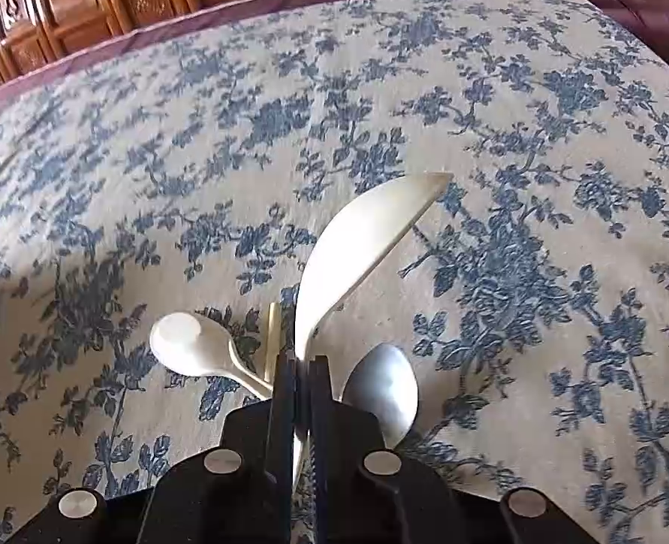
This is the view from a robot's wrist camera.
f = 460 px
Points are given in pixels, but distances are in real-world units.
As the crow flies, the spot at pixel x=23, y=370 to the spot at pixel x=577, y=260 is 30.5 cm.
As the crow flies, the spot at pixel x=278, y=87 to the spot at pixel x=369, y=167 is 15.2 cm.
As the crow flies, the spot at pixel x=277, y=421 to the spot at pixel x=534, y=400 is 11.6 cm.
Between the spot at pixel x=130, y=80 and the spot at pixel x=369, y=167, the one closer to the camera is the spot at pixel x=369, y=167.
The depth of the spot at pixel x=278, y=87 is 37.4 cm.
